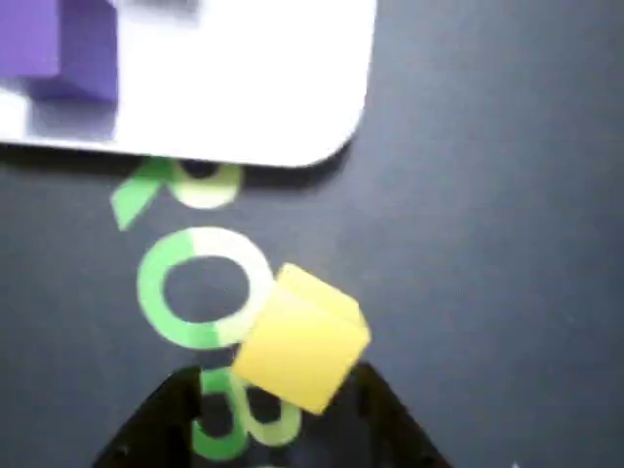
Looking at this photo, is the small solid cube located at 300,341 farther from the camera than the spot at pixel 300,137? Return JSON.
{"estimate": false}
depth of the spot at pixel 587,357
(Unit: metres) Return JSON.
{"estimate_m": 0.116}
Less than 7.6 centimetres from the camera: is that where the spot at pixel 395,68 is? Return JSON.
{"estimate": false}
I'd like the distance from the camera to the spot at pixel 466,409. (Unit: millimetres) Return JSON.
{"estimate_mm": 119}
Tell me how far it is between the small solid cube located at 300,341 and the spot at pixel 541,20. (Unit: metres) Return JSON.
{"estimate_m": 0.114}
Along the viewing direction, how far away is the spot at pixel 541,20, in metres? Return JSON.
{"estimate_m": 0.098}
